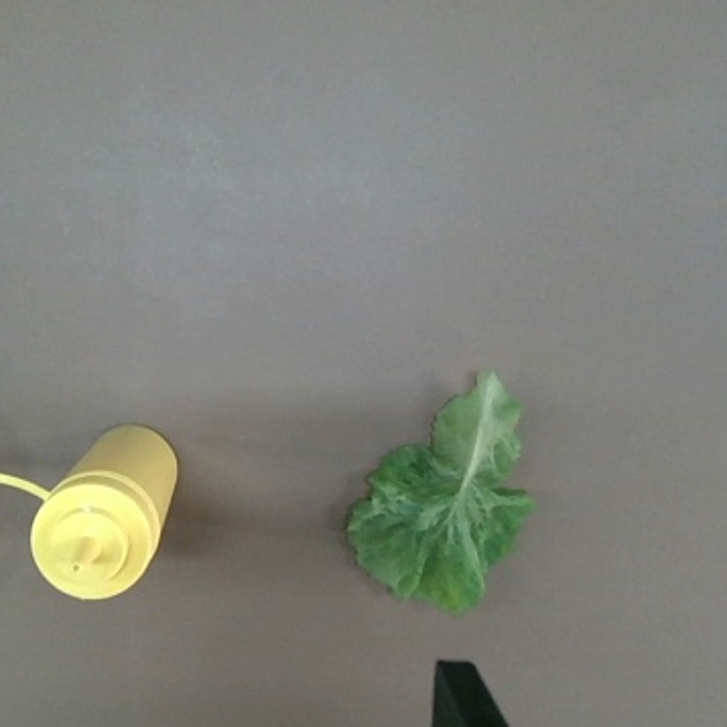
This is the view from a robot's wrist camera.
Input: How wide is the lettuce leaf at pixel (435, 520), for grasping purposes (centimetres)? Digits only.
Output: 10.5
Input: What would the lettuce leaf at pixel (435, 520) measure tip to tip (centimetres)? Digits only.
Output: 15.0
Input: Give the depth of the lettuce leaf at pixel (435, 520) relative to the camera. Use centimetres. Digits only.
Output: 54.3
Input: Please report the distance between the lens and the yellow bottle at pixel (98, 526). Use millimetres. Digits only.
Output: 391
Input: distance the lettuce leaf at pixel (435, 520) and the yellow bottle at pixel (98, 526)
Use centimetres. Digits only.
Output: 25.3
